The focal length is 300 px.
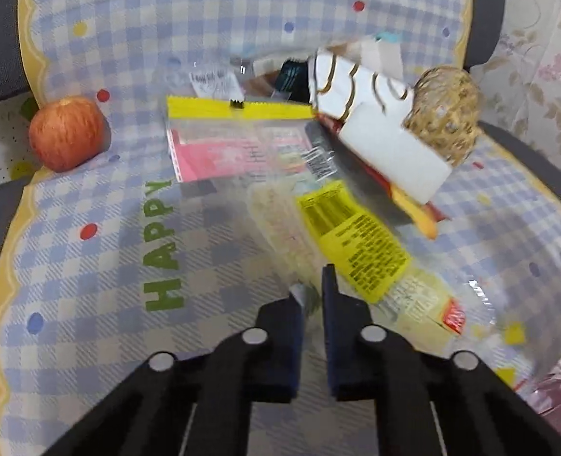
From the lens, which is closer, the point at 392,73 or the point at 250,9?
the point at 250,9

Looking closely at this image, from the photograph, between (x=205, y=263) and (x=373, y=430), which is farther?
(x=205, y=263)

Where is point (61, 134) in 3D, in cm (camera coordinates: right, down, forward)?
(-19.6, -7.6, 20.0)

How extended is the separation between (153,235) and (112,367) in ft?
0.289

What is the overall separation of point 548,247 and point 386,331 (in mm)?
260

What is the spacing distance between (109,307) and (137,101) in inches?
8.49

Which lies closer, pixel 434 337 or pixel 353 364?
pixel 353 364

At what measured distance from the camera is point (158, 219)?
190mm

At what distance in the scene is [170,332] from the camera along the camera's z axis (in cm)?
13.9

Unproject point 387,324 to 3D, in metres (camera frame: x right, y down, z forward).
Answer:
(0.053, 0.050, 0.139)

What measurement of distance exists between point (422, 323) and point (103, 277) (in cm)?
18.6

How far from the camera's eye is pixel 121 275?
16.0 centimetres

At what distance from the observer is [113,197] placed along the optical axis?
0.678 feet

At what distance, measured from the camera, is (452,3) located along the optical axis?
0.921ft

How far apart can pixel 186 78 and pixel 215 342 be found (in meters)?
0.247

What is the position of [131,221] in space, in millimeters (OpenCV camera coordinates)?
(-104, -3, 190)

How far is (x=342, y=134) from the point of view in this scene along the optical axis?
173mm

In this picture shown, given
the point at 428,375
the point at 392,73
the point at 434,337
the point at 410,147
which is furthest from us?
the point at 392,73

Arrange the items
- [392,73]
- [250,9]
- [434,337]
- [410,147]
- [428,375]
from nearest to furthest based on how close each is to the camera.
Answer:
[428,375], [434,337], [410,147], [250,9], [392,73]

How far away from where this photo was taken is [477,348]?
5.32 inches

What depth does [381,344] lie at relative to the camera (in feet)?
0.240

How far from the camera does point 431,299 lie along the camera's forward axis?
0.152 m

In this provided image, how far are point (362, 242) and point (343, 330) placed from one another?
92 mm
